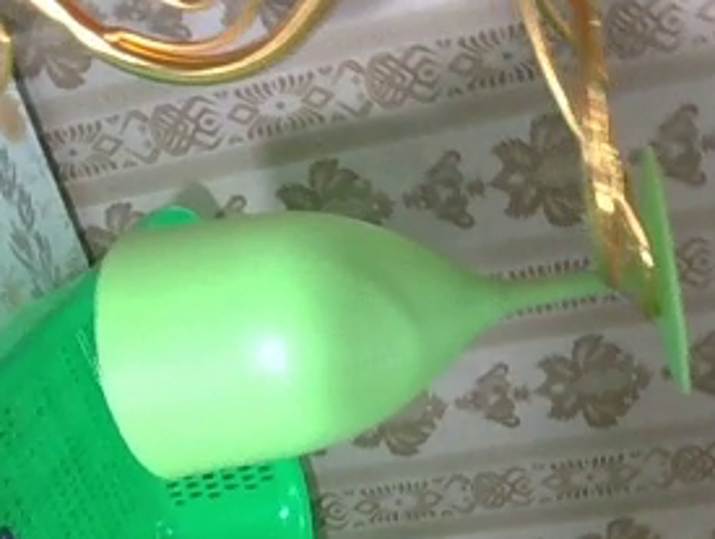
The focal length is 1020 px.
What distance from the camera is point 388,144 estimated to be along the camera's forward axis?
60.4 centimetres

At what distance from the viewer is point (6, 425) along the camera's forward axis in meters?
0.528

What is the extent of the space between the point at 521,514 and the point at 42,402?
0.326m

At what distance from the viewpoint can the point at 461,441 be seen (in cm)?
67.2

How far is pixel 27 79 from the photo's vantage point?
62.9cm

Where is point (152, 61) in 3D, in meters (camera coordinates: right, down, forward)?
(-0.059, -0.060, 0.307)

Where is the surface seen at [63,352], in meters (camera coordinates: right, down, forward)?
(-0.169, 0.049, 0.593)

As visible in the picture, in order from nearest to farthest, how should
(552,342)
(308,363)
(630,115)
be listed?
(308,363) → (630,115) → (552,342)

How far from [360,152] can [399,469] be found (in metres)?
0.222

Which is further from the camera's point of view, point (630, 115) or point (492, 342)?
point (492, 342)

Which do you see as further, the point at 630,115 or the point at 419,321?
the point at 630,115

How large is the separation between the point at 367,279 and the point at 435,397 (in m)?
0.375

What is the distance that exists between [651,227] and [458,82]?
32.6cm

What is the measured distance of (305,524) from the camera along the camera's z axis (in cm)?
65.5

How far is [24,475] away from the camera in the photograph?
1.750 ft

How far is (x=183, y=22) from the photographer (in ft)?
1.965

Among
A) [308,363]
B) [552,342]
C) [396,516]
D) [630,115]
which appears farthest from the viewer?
[396,516]

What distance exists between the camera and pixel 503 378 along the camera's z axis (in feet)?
2.125

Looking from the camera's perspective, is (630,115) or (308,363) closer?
(308,363)

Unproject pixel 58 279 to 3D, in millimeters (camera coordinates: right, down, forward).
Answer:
(-175, 8, 611)

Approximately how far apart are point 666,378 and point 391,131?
0.756 ft

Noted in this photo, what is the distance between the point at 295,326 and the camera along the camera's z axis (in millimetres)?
293

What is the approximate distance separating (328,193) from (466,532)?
0.854 feet
